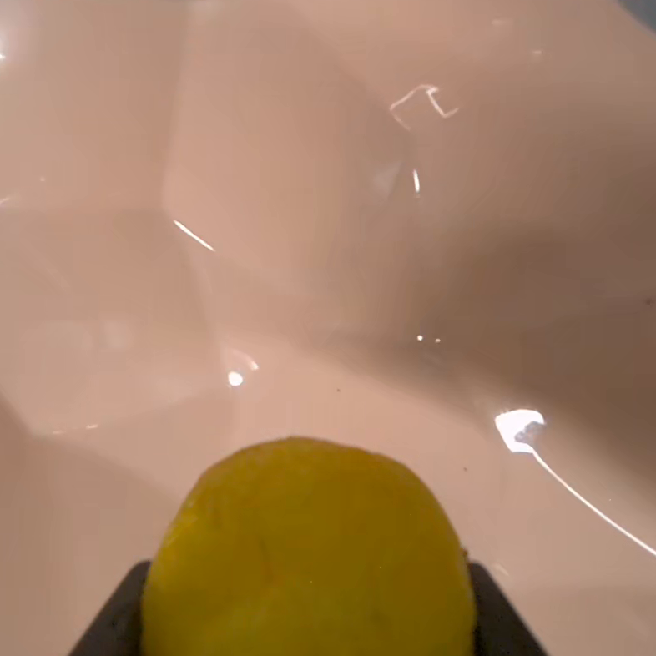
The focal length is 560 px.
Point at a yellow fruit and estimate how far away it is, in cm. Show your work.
Position in the image: (309, 592)
Edge pixels: (142, 613), (474, 613)
Size in the image = 474 - 142 = 332 px
True size ≈ 4.5 cm
Distance from the camera = focal length · true size / size in the image = 560 · 4.5 / 332 = 7.6 cm
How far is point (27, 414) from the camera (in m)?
0.150
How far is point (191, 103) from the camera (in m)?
0.131
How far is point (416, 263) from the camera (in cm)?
15.2
